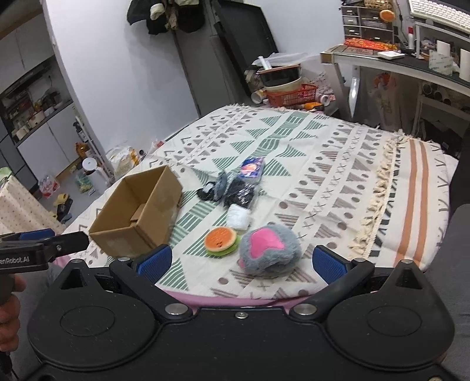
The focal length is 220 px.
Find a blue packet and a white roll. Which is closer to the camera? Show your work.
Blue packet: at (251, 169), depth ≈ 49.0 cm
White roll: at (239, 217), depth ≈ 39.9 cm
Comparison: 39.9 < 49.0
Answer: white roll
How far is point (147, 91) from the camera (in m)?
1.460
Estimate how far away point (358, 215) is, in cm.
37.2
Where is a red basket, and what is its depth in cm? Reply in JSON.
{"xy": [292, 95], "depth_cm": 75.3}
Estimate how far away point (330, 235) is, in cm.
35.1
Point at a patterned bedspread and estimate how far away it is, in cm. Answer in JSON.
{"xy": [338, 164], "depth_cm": 48.6}
